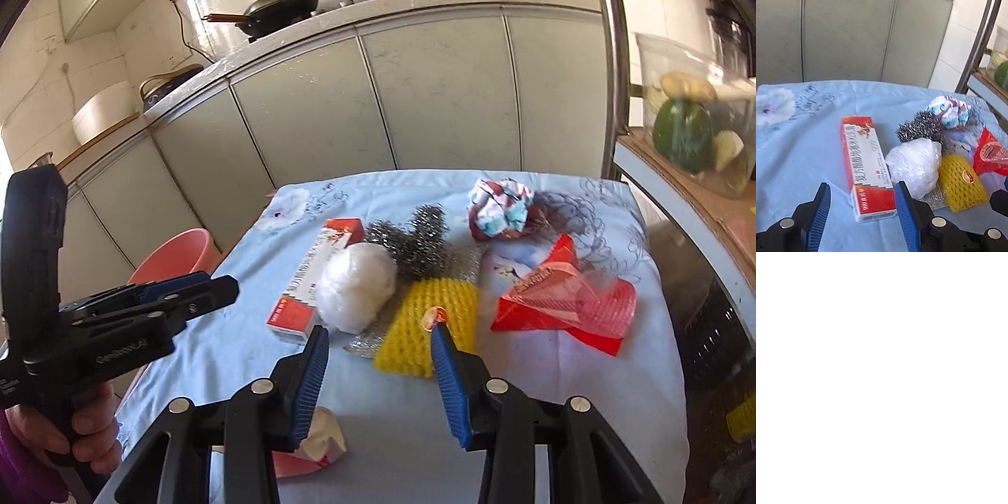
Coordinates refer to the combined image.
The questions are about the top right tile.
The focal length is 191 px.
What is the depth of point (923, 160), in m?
0.18
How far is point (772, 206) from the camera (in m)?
0.18
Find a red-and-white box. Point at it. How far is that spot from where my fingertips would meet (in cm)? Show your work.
Where the fingertips would meet: at (863, 189), depth ~ 13.1 cm
Red-and-white box: at (867, 171), depth ~ 20.0 cm
Forward = object depth - fingertip depth = 20.0 - 13.1 = 6.9 cm
Right of the fingertips ~ 0.4 cm
Down from the fingertips ~ -0.1 cm
Straight-line distance = sqrt(forward**2 + right**2 + down**2) = sqrt(6.9**2 + 0.4**2 + (-0.1)**2) = 6.9 cm
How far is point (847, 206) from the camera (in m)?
0.19
